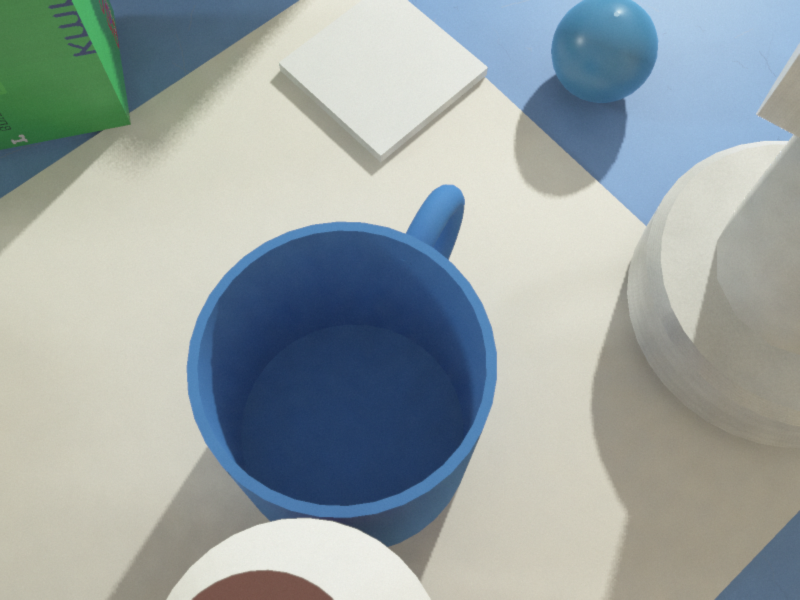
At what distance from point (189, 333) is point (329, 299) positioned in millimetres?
63

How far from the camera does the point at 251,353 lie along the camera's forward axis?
0.304 meters

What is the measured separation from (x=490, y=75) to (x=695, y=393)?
0.162m

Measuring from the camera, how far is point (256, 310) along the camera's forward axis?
284 millimetres

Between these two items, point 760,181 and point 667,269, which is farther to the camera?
point 667,269

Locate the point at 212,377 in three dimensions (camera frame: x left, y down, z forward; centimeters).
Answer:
(5.6, 2.3, 26.5)

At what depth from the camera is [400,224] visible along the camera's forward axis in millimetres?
354

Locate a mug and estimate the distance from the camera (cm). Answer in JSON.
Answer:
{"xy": [347, 372], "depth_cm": 32.7}

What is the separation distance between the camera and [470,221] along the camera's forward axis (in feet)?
1.166

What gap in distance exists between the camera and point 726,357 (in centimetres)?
29.8

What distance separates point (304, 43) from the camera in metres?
0.380

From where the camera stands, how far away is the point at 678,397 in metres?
0.324

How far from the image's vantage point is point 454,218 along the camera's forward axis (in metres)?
0.301

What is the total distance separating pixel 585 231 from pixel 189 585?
0.755 feet

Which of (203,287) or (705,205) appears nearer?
(705,205)

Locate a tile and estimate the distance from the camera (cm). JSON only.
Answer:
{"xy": [383, 72], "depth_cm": 37.5}

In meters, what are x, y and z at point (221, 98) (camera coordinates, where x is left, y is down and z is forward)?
(0.076, -0.085, 0.376)

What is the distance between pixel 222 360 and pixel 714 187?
186 mm

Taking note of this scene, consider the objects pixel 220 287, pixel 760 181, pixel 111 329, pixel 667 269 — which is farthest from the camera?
pixel 111 329
